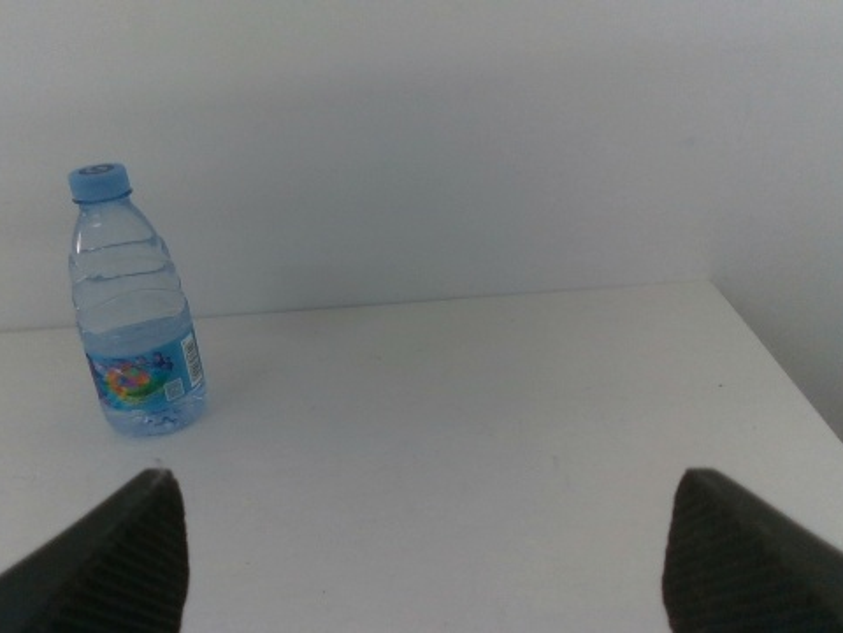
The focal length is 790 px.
how far from the bottle seen at (129, 298) are the gripper tips right now
Answer:
389 millimetres
